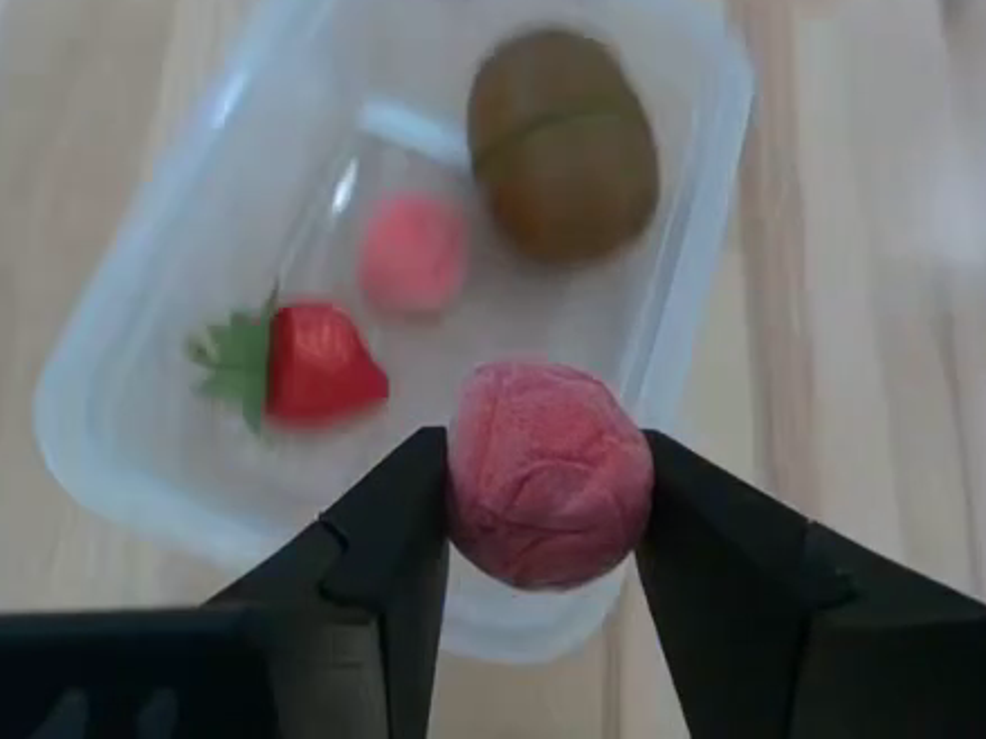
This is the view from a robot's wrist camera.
Prompt: If someone looks at this photo as it is, which side, left or right, should they search for the strawberry located at (308, 362)?
(A) right
(B) left
Response: (B) left

Prompt: In a horizontally flipped, selfie-style version of this photo, is the tupperware on the right or left?
(A) right
(B) left
Response: (A) right

Prompt: Suppose we store range-from-camera for the pink-red ball and the tupperware. Which gets the maximum of the two ranges, the tupperware or the pink-red ball?
(A) the tupperware
(B) the pink-red ball
Response: (A) the tupperware

Prompt: If a banner gradually covered the image from the bottom up, which of the strawberry located at (308, 362) or the kiwi would be hidden first?
(A) the kiwi
(B) the strawberry
Response: (B) the strawberry

Prompt: After spinning the image a half circle, would the strawberry located at (308, 362) lie right or left of centre?
(A) right
(B) left
Response: (A) right

Prompt: Leaving out the nearer of the kiwi and the pink-red ball to the camera, is the pink-red ball the one left?
(A) no
(B) yes
Response: (A) no

